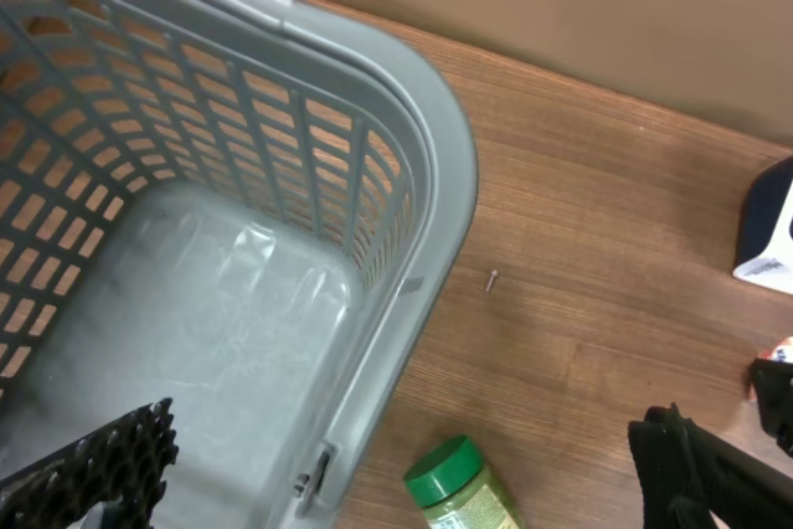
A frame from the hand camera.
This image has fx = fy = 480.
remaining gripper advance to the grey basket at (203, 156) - 29.6 cm
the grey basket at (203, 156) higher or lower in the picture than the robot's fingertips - higher
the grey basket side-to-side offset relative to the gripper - left by 15.4 cm
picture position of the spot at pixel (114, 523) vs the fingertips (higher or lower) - lower
